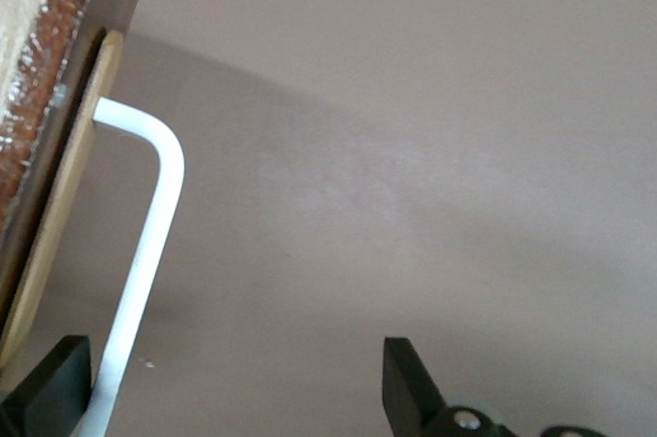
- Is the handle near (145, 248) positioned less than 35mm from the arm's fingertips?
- no
